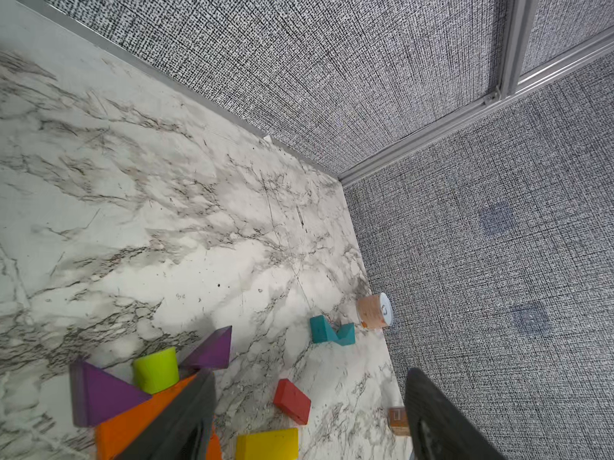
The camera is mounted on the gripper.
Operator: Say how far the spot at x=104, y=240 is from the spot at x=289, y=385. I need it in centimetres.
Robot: 27.2 cm
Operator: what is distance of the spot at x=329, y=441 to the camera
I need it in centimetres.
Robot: 39.6 cm
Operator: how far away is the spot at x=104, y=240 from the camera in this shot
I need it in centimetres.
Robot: 23.0 cm
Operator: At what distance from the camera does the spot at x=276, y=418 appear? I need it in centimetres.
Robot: 32.7 cm
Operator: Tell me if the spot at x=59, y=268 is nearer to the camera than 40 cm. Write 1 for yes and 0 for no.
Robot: 1
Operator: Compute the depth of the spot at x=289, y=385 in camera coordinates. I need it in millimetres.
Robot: 344 mm
